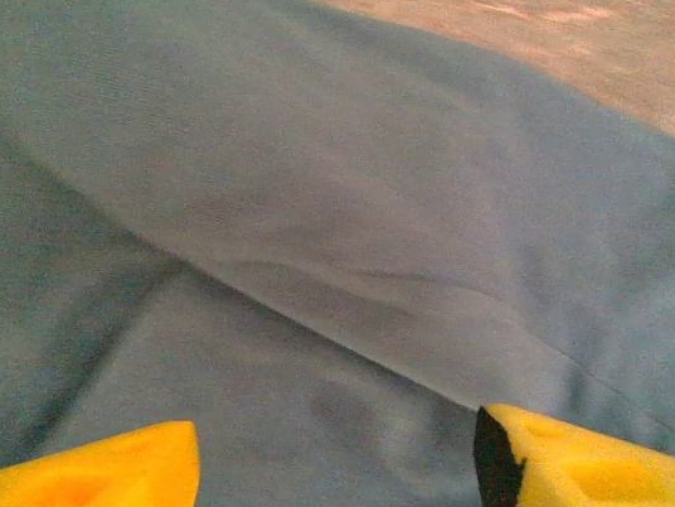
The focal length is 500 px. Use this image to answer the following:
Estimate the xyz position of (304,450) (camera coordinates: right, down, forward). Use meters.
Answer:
(-0.011, 0.063, 0.158)

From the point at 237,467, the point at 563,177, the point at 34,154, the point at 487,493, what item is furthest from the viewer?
the point at 563,177

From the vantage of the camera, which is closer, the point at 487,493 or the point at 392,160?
the point at 487,493

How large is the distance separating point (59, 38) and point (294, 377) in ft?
0.386

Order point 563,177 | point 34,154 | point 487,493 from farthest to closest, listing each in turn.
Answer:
point 563,177, point 34,154, point 487,493

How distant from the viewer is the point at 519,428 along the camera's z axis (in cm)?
8.1

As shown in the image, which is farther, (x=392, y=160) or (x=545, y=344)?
(x=545, y=344)

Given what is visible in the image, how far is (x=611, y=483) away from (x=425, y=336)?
0.096 meters

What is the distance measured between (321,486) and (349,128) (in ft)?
0.378

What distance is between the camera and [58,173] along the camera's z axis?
5.26 inches

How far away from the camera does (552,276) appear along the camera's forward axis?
6.97 inches

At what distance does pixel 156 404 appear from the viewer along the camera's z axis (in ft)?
0.477

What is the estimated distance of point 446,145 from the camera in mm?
163

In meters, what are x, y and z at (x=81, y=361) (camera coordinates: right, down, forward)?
(-0.073, 0.031, 0.139)

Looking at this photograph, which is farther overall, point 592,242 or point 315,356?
point 592,242

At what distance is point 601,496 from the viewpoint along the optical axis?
0.233ft

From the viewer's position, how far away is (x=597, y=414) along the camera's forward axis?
187 mm

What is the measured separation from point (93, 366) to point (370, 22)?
0.433ft

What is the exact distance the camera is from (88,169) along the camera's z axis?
5.34 inches

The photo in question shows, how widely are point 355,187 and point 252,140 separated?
35mm

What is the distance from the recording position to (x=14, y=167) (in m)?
0.131

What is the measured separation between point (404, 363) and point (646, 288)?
0.100 m

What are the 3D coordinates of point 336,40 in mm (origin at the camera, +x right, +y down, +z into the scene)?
(0, -65, 151)
